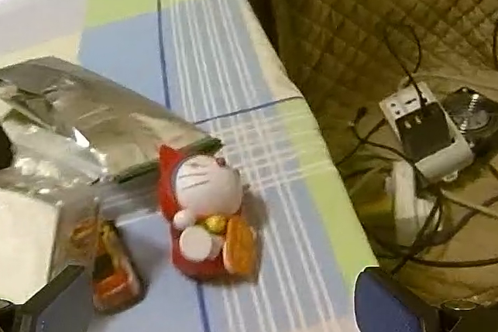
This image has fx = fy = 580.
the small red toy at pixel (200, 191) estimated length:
2.6 inches.
